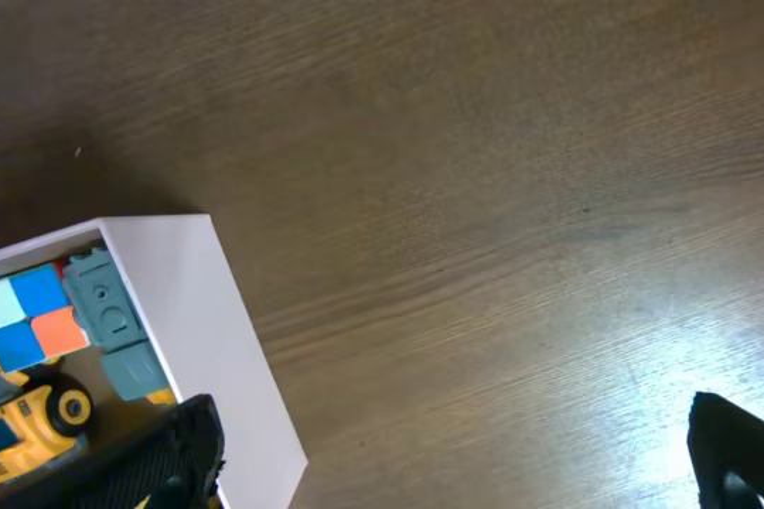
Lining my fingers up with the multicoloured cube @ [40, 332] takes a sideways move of 22.6 centimetres left.
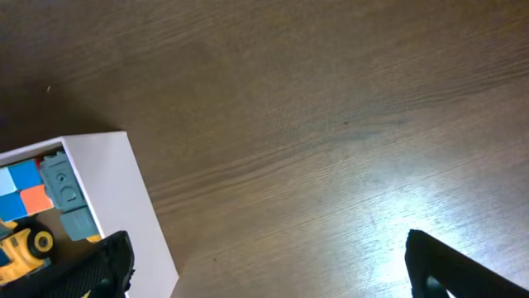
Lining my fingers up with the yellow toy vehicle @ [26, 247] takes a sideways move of 24.3 centimetres left.
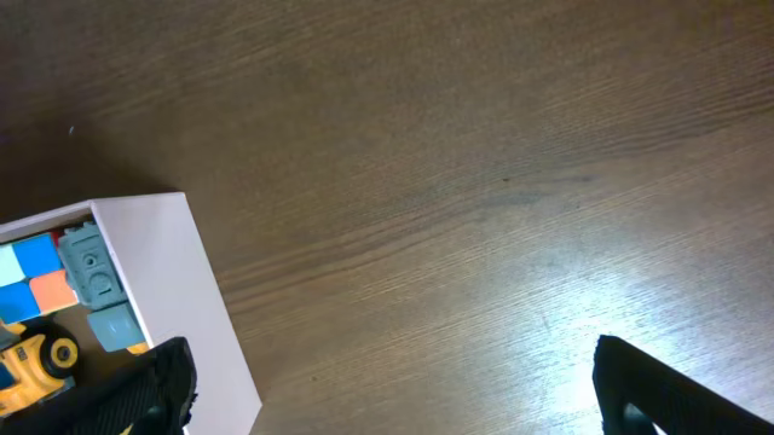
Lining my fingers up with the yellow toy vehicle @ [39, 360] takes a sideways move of 24.2 centimetres left.
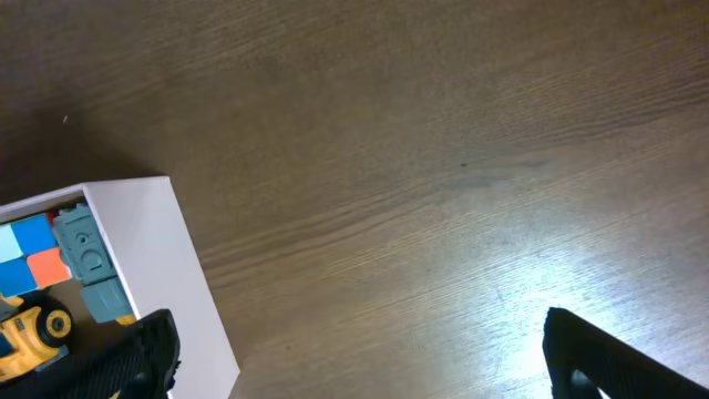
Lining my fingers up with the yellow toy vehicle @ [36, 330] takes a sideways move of 24.2 centimetres left.
